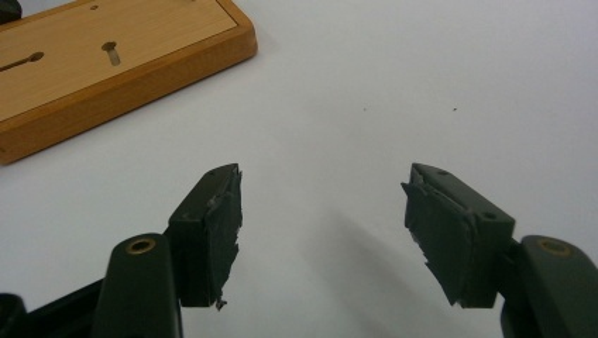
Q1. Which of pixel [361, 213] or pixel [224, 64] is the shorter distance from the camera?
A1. pixel [361, 213]

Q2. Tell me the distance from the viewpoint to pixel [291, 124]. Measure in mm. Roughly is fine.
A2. 175 millimetres

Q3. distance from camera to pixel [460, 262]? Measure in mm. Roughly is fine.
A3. 71 millimetres

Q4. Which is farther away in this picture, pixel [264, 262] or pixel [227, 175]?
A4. pixel [264, 262]

